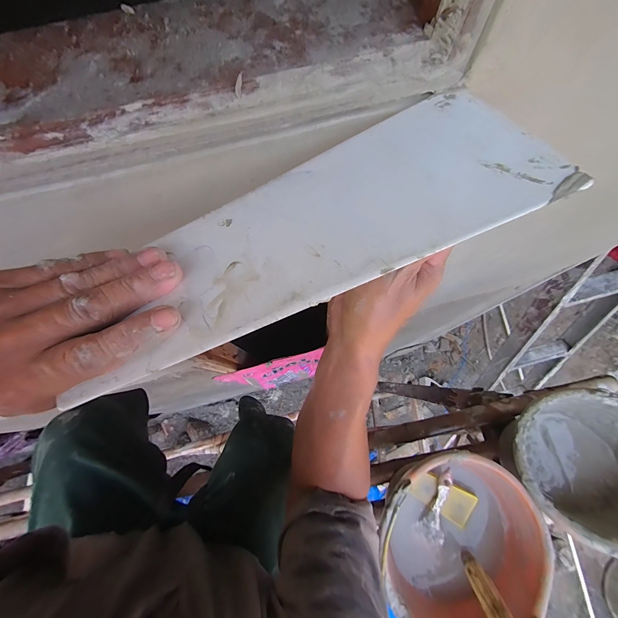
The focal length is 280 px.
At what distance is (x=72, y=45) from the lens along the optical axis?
181 mm

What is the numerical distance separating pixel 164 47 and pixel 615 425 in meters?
0.88

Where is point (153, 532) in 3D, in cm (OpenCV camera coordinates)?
(-19.4, 27.9, 34.6)

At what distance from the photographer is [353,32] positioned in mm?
176

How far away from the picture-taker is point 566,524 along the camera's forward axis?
1.439 feet

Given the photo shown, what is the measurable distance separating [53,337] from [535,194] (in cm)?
25.6

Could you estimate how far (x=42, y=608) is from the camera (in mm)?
192

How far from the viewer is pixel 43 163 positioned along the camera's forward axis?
6.79 inches

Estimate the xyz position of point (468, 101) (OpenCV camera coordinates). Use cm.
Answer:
(10.9, -14.2, 18.9)

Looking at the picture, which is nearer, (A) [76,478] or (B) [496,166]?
(B) [496,166]

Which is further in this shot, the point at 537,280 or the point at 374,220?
the point at 537,280

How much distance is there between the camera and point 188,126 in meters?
0.17

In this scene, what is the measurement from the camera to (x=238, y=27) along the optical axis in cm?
18.1

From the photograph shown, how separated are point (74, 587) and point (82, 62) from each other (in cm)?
37.3

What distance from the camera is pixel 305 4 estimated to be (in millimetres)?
186

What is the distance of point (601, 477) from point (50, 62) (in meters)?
1.01

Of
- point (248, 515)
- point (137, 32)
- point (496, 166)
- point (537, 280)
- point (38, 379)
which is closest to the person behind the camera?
point (38, 379)

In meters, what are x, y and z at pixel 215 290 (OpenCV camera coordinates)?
(-0.053, -0.010, 0.156)

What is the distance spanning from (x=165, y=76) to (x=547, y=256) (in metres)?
0.88

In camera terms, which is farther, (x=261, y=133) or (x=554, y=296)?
(x=554, y=296)

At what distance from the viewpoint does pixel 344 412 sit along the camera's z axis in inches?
9.63

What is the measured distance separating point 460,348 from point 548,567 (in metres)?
2.12

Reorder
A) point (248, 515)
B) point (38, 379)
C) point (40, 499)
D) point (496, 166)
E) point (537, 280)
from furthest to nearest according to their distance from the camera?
point (537, 280)
point (40, 499)
point (248, 515)
point (496, 166)
point (38, 379)
